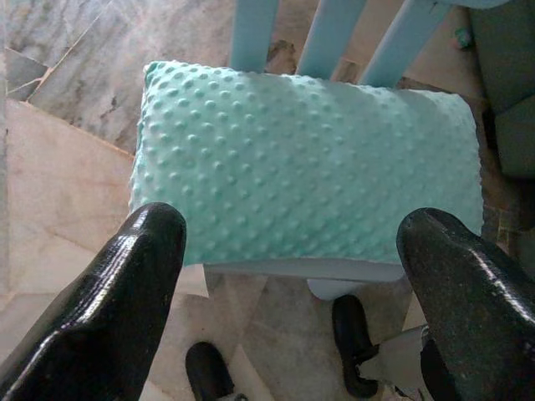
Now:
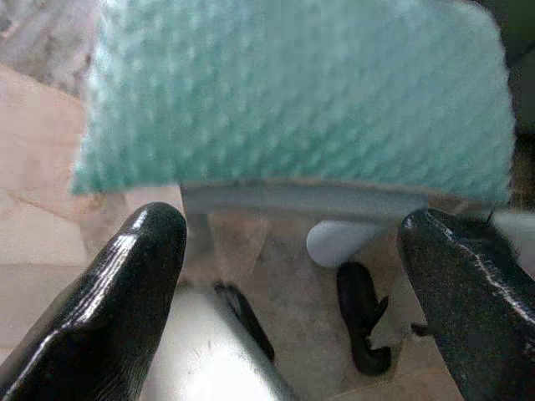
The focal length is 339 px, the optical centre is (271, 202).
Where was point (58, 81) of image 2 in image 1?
[86, 123]
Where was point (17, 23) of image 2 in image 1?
[51, 68]
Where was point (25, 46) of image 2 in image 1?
[58, 90]
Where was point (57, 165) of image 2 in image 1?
[83, 200]
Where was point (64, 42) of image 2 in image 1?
[93, 85]
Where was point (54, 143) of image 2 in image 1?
[82, 180]
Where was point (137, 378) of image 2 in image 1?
on the gripper
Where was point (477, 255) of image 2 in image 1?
on the gripper
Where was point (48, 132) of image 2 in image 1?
[77, 169]
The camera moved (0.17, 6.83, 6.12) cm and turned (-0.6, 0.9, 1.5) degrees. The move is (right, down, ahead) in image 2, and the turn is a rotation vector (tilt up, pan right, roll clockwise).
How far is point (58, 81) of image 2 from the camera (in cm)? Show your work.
Match in image 1: (86, 123)
Lens distortion: small
Without the rotation = (86, 123) rotated by (0.6, -0.9, -1.5) degrees = (76, 124)
Parallax in y = 124 − 81 = 43 px
Pixels from centre = 124 − 202 = -78 px
Depth = (focal length × move down − pixels from centre × move ahead) ÷ parallax = (339 × 6.83 − (-78) × 6.12) ÷ 43 = (2315.37 − (-477.36)) ÷ 43 = 2792.73 ÷ 43 = 64.9 cm
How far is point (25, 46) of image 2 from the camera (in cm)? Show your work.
Match in image 1: (58, 90)
Lens distortion: small
Without the rotation = (58, 90) rotated by (0.6, -0.9, -1.5) degrees = (47, 91)
Parallax in y = 91 − 46 = 45 px
Pixels from centre = 91 − 202 = -111 px
Depth = (focal length × move down − pixels from centre × move ahead) ÷ parallax = (339 × 6.83 − (-111) × 6.12) ÷ 45 = (2315.37 − (-679.32)) ÷ 45 = 2994.69 ÷ 45 = 66.5 cm
